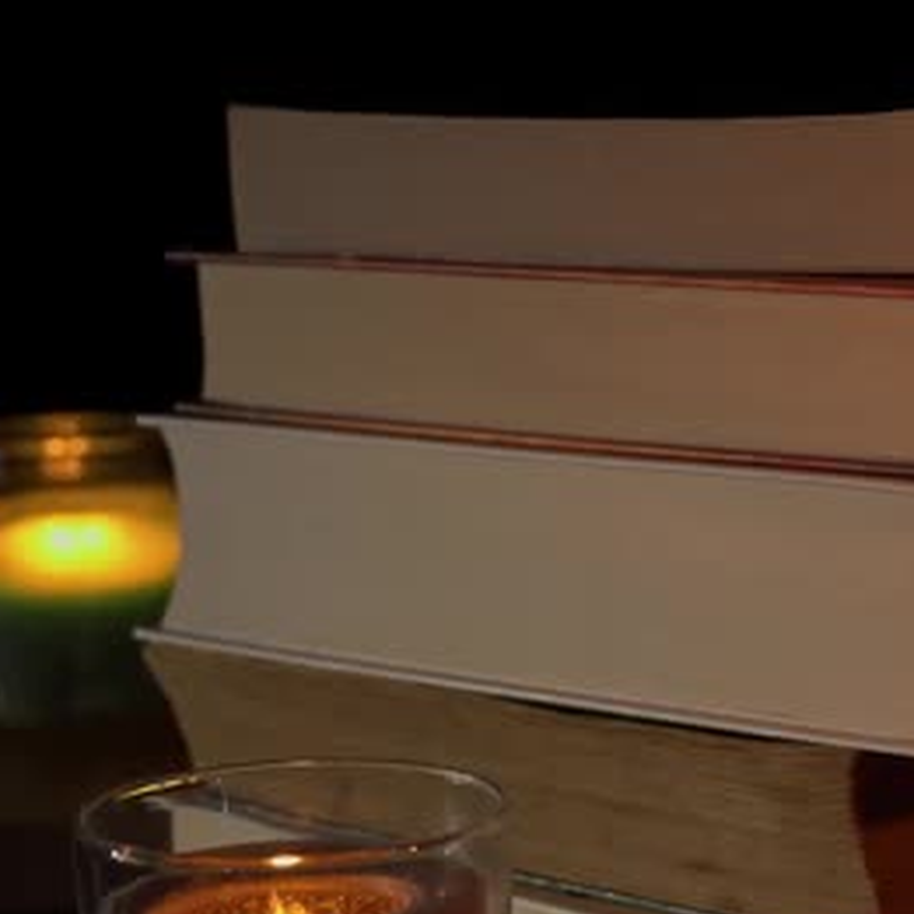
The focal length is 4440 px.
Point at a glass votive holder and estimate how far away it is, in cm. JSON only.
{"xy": [54, 565], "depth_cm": 114.8}
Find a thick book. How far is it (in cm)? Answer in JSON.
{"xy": [821, 572], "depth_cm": 84.0}
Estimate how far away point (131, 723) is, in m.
1.152
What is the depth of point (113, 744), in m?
1.133
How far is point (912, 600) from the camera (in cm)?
82.8
